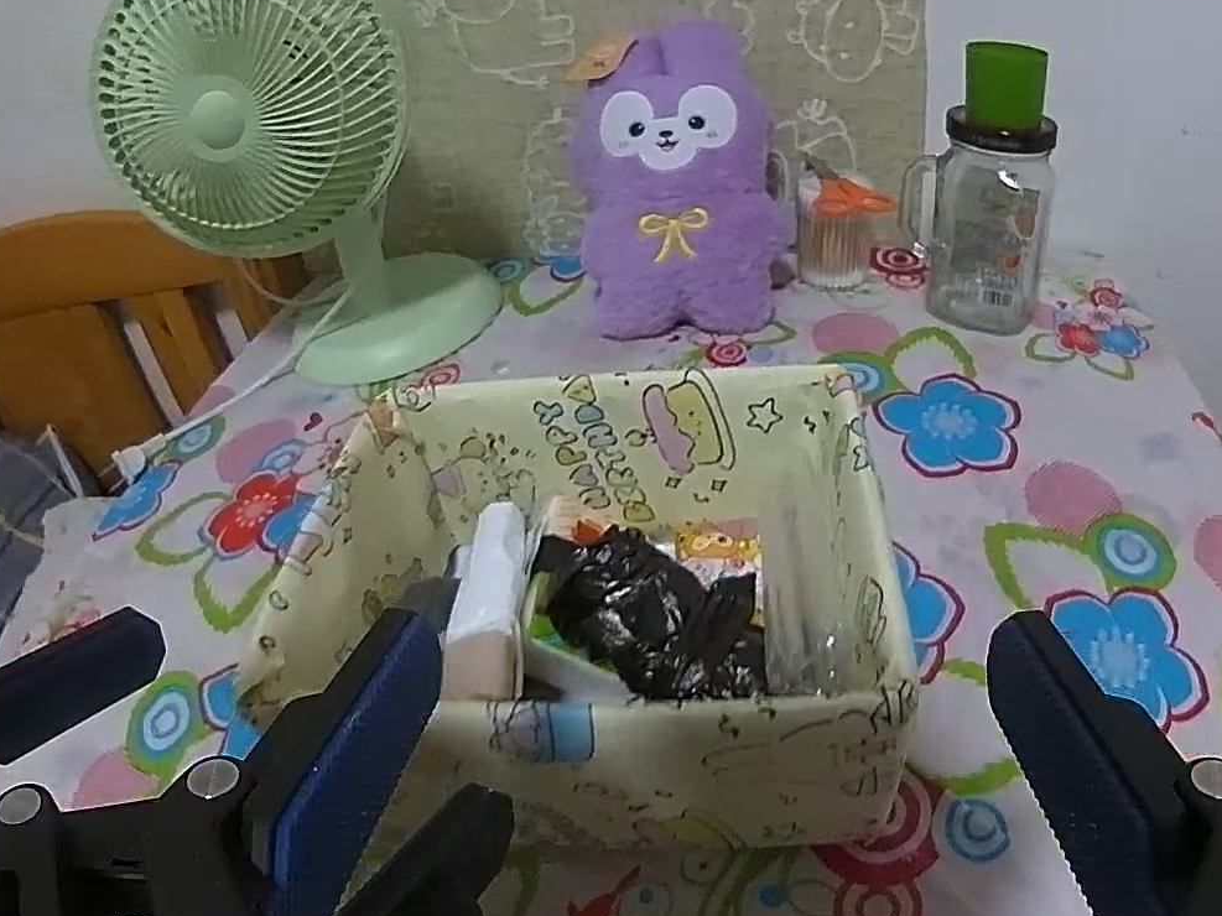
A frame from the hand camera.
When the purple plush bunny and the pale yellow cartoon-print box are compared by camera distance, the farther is the purple plush bunny.
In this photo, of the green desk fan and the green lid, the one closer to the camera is the green desk fan.
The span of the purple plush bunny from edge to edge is 120mm.
